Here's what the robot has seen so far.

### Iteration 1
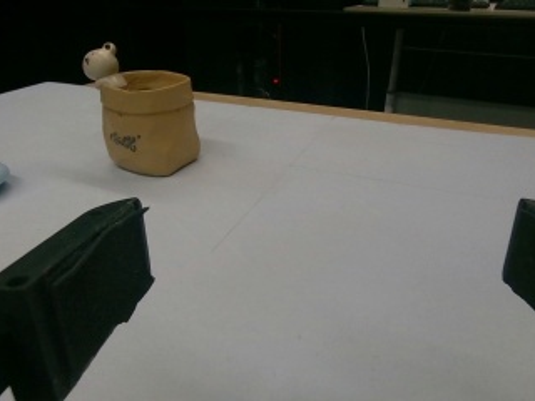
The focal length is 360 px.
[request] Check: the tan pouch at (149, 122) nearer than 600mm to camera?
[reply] Yes.

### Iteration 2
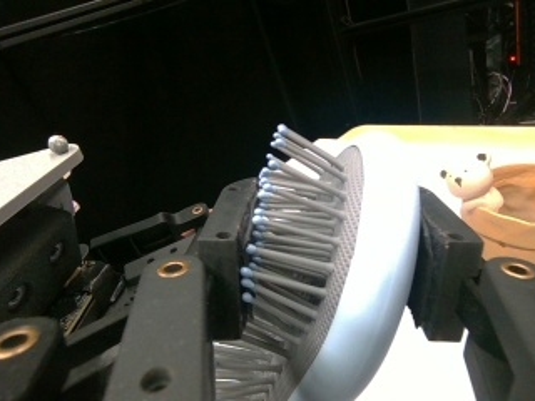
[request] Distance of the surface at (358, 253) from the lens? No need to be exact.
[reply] About 77mm from the camera.
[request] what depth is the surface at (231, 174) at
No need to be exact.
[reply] I'd estimate 1311mm.
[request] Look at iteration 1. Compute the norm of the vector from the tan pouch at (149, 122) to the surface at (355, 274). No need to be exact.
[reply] Looks like 204mm.
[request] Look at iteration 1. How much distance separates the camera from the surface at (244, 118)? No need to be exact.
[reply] I'd estimate 463mm.
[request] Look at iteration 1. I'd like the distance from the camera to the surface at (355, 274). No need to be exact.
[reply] About 217mm.
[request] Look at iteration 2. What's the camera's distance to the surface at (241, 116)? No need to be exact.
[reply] The surface at (241, 116) sits about 1292mm away.
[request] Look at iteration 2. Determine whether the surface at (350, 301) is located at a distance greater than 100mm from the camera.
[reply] No.
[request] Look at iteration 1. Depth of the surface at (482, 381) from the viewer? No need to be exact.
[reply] 156mm.
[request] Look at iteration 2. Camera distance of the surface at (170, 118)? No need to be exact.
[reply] About 1145mm from the camera.
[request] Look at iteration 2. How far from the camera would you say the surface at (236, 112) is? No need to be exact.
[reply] I'd say 1278mm.
